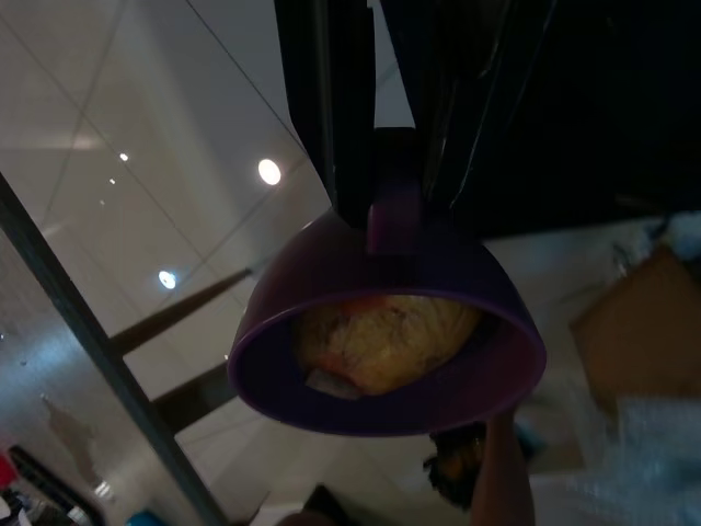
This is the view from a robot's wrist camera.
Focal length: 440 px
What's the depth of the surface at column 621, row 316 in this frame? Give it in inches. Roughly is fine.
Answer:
It's about 30 in away.
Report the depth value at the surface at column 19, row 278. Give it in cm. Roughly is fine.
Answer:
Somewhere near 31 cm.
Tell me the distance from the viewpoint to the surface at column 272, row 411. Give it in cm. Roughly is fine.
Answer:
Maybe 16 cm.
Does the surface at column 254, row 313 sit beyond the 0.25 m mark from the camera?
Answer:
No
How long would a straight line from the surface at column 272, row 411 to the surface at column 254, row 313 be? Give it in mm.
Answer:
It comes to 60 mm.
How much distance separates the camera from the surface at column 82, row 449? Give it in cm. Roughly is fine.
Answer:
I'd say 46 cm.
